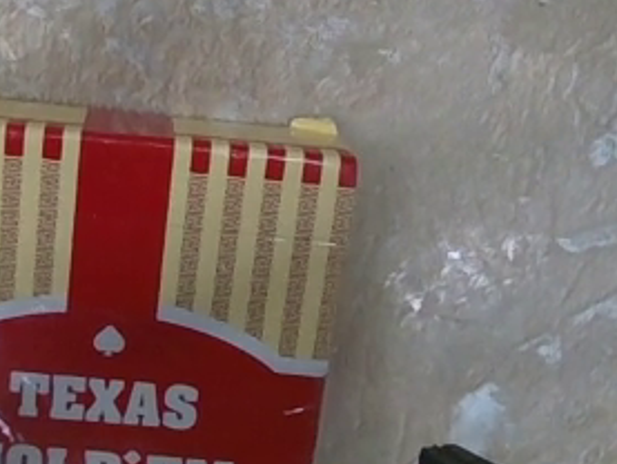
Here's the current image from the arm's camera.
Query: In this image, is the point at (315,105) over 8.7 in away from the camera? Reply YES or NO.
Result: NO
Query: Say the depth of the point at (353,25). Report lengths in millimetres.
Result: roughly 153 mm
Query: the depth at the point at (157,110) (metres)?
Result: roughly 0.151 m
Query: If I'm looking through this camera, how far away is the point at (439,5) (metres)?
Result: roughly 0.154 m
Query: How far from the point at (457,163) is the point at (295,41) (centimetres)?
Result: roughly 3.3 cm
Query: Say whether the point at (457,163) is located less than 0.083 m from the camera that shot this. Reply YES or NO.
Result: NO
